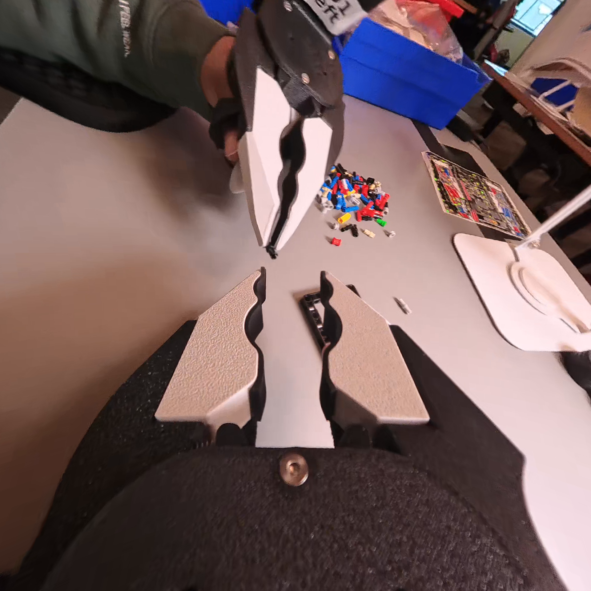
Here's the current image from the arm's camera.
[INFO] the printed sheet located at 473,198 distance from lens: 43.1 cm.
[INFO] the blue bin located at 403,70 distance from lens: 44.3 cm.
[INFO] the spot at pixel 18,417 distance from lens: 12.5 cm.
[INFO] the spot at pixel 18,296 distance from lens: 15.0 cm.
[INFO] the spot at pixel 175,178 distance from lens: 23.6 cm.
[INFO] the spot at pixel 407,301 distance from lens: 25.5 cm.
